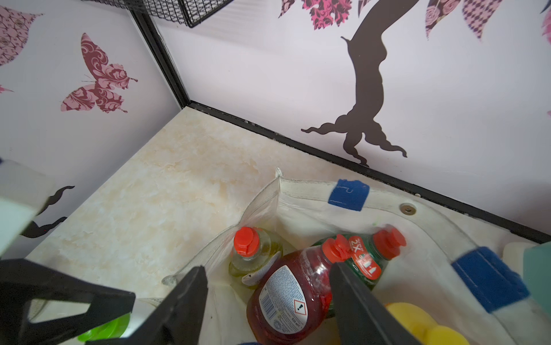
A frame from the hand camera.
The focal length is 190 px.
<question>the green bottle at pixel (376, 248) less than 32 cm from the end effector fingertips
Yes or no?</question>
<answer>Yes.</answer>
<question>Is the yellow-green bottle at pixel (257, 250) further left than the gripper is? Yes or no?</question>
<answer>Yes.</answer>
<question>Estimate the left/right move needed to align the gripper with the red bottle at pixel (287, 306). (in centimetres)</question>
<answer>Right by 2.6 cm.</answer>
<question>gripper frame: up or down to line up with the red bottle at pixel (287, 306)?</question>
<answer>Down.</answer>
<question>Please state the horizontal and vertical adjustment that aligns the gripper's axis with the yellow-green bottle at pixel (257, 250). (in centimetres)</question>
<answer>Left by 1.5 cm, down by 9.7 cm.</answer>
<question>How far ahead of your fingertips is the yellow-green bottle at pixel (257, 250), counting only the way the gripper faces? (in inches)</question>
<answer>3.9 in.</answer>
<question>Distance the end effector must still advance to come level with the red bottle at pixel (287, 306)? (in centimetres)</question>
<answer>9.9 cm.</answer>
